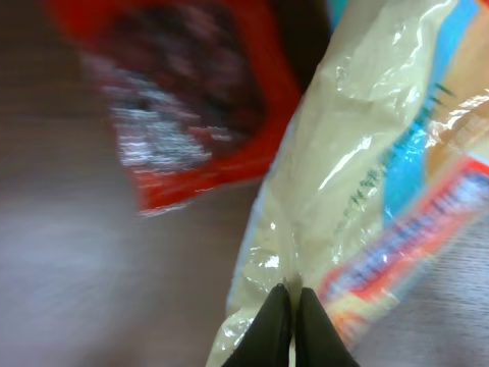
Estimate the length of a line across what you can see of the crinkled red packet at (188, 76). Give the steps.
Actual span: about 8.9 cm
Edges: (108, 104), (280, 44)
Apparent span = sqrt((280 - 108)^2 + (104 - 44)^2) = 182 px
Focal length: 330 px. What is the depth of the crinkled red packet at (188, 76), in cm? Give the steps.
Distance from the camera = focal length * actual span / apparent span = 330 * 8.9 / 182 = 16.1 cm
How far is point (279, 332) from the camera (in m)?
0.068
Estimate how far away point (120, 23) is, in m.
0.147
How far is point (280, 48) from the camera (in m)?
0.159
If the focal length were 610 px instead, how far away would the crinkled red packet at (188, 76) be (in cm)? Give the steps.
Distance from the camera = focal length * actual span / apparent span = 610 * 8.9 / 182 = 29.8 cm
